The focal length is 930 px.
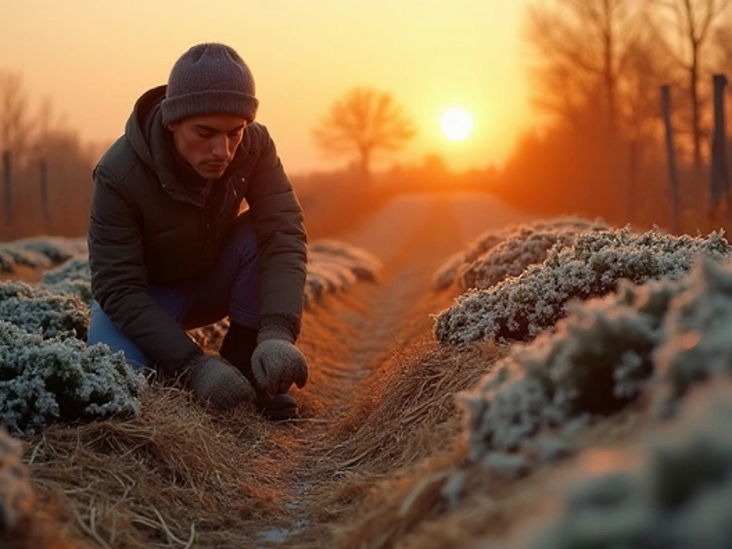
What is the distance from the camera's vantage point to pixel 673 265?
536 centimetres

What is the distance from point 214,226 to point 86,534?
3154 millimetres

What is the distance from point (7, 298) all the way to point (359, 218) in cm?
4306

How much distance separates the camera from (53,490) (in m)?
3.85

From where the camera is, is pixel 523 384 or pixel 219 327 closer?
pixel 523 384

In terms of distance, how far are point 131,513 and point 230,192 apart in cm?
291

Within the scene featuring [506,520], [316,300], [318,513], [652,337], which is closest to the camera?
[506,520]

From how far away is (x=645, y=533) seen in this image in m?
1.48

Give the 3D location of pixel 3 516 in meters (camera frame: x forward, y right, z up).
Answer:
(2.69, -1.03, -0.69)

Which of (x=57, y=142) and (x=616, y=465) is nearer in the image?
(x=616, y=465)

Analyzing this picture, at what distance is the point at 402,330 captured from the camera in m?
11.0

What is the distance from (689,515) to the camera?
4.76 feet

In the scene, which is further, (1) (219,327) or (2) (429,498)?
(1) (219,327)

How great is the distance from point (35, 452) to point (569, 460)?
275 cm

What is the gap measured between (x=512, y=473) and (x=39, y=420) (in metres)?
2.93

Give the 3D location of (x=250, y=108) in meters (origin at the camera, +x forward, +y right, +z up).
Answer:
(5.89, -0.73, 1.05)

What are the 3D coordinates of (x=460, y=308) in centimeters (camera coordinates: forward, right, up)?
(609, 62, -22)

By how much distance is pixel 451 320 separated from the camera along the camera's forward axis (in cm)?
611

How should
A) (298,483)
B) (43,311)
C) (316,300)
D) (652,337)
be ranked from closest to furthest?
(652,337) → (298,483) → (43,311) → (316,300)

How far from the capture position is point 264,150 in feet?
21.7

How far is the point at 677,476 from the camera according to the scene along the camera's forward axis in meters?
1.50

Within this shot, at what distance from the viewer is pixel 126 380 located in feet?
16.8

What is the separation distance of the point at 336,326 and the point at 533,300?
663cm
